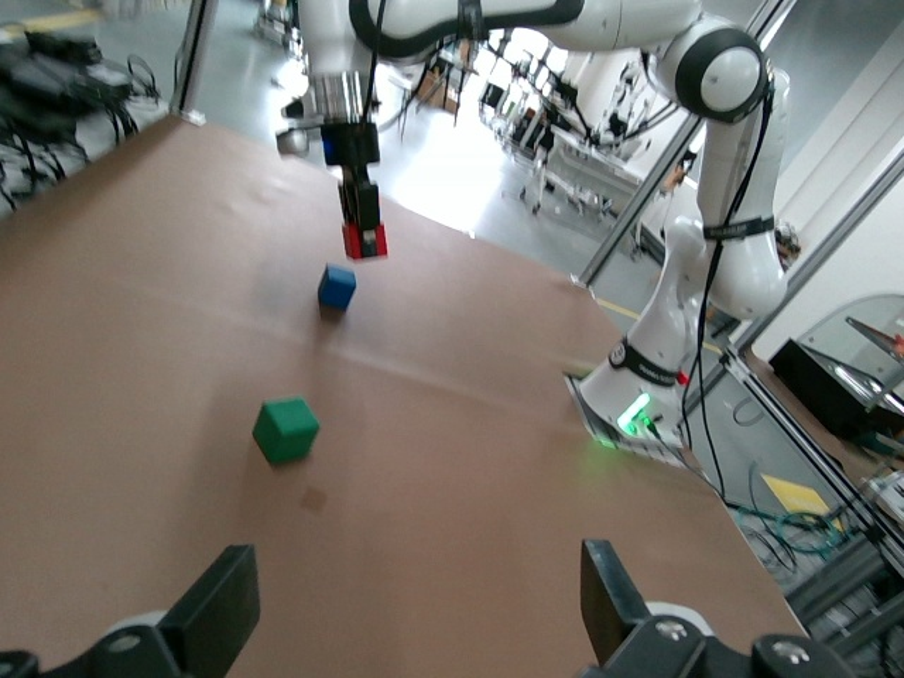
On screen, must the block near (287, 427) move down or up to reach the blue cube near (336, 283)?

up

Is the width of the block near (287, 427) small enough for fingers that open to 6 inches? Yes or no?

yes

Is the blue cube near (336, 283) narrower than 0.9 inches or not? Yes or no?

no

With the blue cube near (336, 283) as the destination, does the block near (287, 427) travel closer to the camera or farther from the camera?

farther

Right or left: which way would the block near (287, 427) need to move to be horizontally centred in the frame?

right

